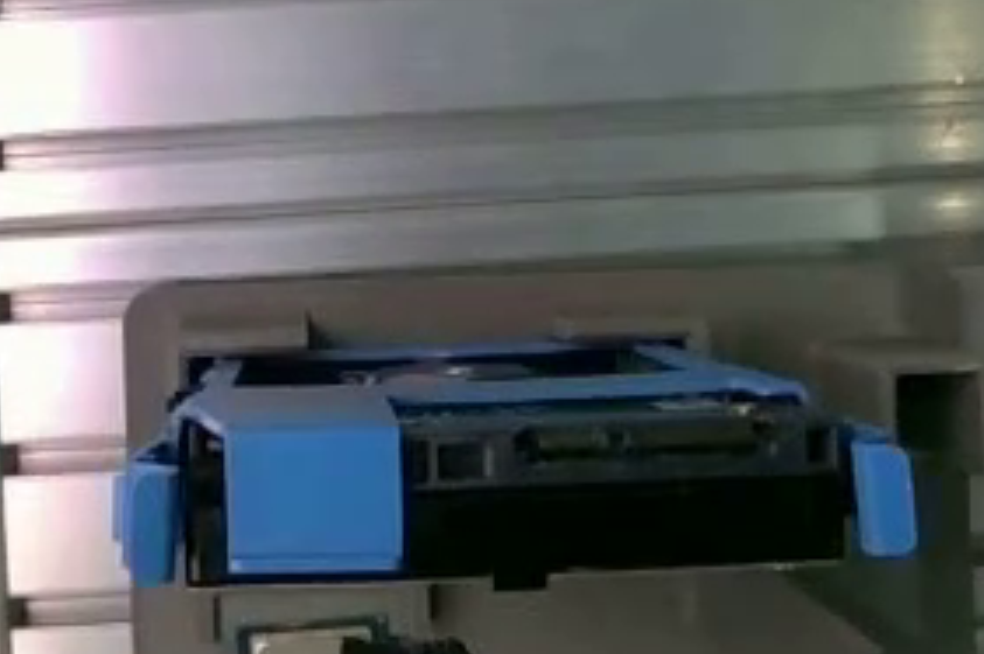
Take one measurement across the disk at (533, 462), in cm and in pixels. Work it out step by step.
Physical span ≈ 11.2 cm
Edge pixels: (125, 476), (892, 451)
Apparent span = sqrt((892 - 125)^2 + (476 - 451)^2) = 767 px
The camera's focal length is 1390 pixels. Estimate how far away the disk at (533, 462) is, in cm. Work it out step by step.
Distance from the camera = focal length * physical span / apparent span = 1390 * 11.2 / 767 = 20.3 cm
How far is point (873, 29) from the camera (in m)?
0.369
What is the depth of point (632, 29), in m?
0.368
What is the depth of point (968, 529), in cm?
36.1
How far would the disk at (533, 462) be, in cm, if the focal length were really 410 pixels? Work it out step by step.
Distance from the camera = focal length * physical span / apparent span = 410 * 11.2 / 767 = 6.0 cm
